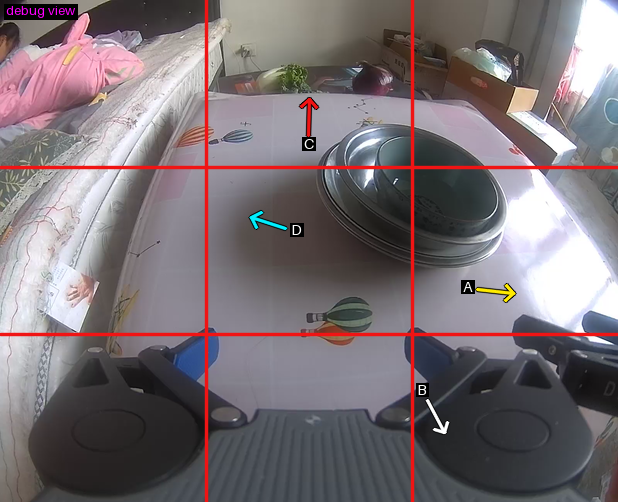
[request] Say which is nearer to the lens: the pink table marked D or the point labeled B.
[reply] The point labeled B.
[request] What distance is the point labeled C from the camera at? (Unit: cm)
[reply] Approx. 46.9 cm.
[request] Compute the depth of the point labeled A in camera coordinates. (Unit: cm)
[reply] Approx. 23.7 cm.
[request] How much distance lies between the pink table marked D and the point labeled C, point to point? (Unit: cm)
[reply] Approx. 31.9 cm.
